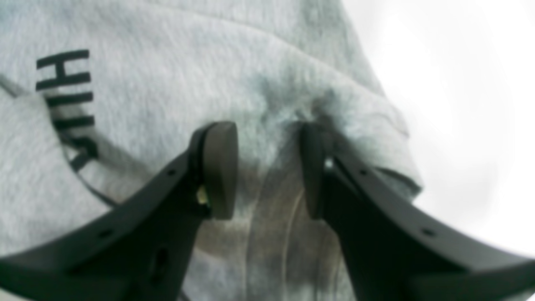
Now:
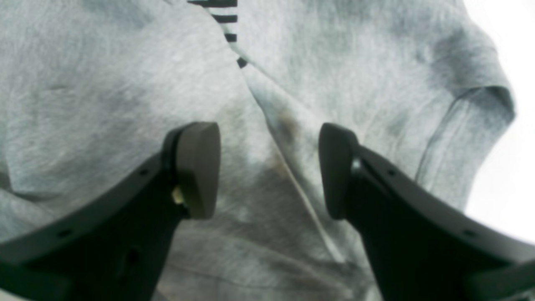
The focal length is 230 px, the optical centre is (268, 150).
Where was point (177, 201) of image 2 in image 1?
on the gripper
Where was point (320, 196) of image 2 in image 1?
[201, 262]
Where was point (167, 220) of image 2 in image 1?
on the gripper
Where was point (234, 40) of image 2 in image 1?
[88, 81]
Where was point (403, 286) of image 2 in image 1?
on the gripper
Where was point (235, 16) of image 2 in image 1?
[85, 53]
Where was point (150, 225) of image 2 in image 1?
on the gripper
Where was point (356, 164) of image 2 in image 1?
on the gripper
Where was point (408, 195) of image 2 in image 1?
on the gripper
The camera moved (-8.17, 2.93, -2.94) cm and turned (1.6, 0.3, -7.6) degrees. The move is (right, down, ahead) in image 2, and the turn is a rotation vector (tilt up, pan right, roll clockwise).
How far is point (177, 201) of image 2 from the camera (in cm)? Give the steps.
Match in image 1: it moves with the camera, so can't triangulate
Estimated depth ≈ 8.7 cm
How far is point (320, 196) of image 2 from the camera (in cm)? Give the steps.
Match in image 1: (201, 262)
Lens distortion: small
With the camera's turn undone = (201, 262) rotated by (-1.6, -0.3, 7.6) degrees = (184, 260)
Parallax in x = 184 − 320 = -136 px
Pixels from centre = 184 − 268 = -84 px
Depth = (focal length × move right − pixels from centre × move ahead) / parallax = (230 × (-8.17) − (-84) × (-2.94)) / (-136) = (-1879.1 − 246.96) / (-136) = -2126.06 / (-136) = 15.6 cm
